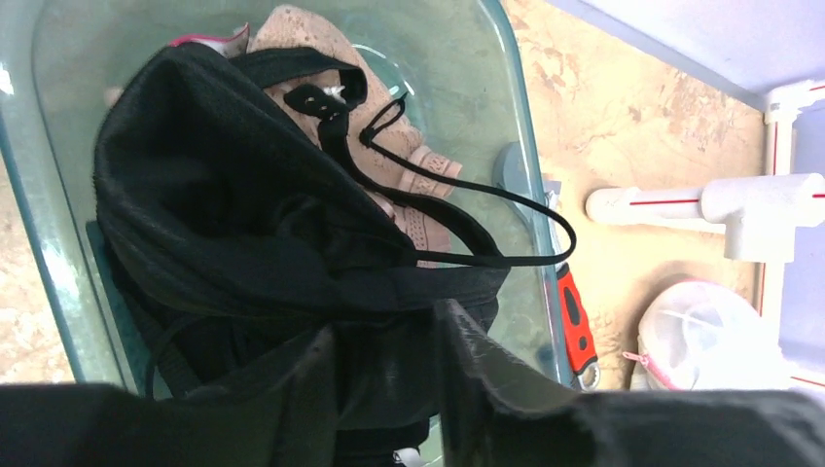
Is the gripper going to be short of the beige garment at pixel (293, 28) even after moving 3 in in the direction it points? (Y/N)
Y
Does aligning the hand with the beige garment at pixel (293, 28) involve moving right? (Y/N)
N
Sideways, where's the teal bin at pixel (437, 44) compared to the fingertips?
right by 0.9 in
How far does the hand need to go straight ahead to be even with the teal bin at pixel (437, 44)?
9.7 in
